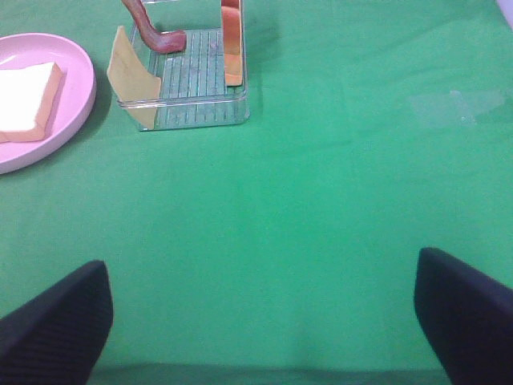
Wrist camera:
Input: How much should the end effector move right or left, up or down, and forward or back to get to the cheese at (29, 88) in meters?
Output: left 0.244; up 0.005; forward 0.358
